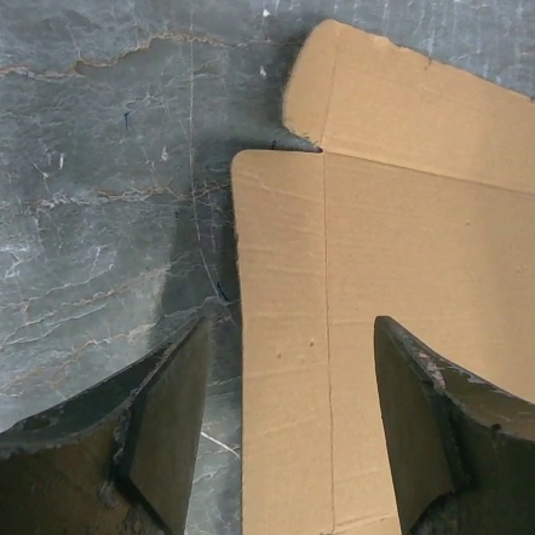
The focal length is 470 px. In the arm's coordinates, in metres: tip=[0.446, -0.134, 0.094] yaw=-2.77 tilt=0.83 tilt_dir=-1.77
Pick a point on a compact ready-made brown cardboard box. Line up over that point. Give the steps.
Compact ready-made brown cardboard box: pixel (439, 216)
Spot straight below the gripper: (199, 275)
Error right in the picture ≈ 0.138 m
Error up in the picture ≈ 0.020 m
Picture right, in the arm's axes = (cos(yaw), sin(yaw)) = (cos(-2.77), sin(-2.77)) = (-0.932, -0.363)
Picture up, in the arm's axes = (-sin(yaw), cos(yaw)) = (0.363, -0.932)
Move = error right × picture right + error up × picture up = 0.138 × (-0.932, -0.363) + 0.020 × (0.363, -0.932) = (-0.121, -0.069) m
Goal = tip + move = (0.446, -0.134) + (-0.121, -0.069) = (0.325, -0.203) m
Distance to move = √((-0.121)² + (-0.069)²) = 0.139 m
Lined up to begin with (within 0.02 m)? 0.139 ≥ 0.02, so no
